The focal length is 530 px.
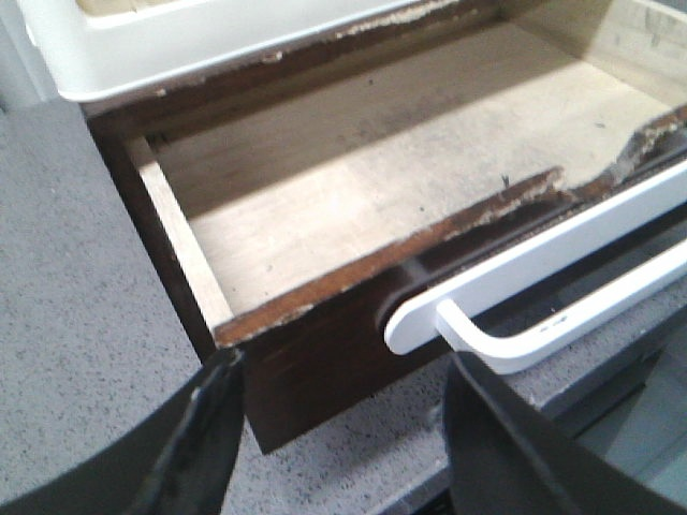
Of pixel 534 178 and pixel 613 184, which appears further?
pixel 613 184

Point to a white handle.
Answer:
(558, 291)

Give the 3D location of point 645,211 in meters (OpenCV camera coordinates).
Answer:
(0.131, -0.011, 0.233)

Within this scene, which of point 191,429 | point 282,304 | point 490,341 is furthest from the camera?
point 490,341

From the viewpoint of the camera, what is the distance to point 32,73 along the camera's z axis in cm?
64.2

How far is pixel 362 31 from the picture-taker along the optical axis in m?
0.25

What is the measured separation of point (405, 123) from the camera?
35.0 cm

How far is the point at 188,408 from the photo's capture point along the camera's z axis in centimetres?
8.5

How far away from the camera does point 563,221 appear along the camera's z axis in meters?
0.21

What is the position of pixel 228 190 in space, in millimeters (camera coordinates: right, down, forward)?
(-68, -27, 310)

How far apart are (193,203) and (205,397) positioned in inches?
8.95

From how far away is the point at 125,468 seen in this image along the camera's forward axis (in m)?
0.07

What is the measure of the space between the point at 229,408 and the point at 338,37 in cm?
19.4

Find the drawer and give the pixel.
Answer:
(354, 193)

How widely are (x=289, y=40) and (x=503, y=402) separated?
20.2 centimetres

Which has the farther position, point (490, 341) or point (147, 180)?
point (147, 180)

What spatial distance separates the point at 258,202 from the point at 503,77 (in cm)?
20.3

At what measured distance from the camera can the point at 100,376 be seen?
37.0 cm

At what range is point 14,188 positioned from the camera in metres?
0.54
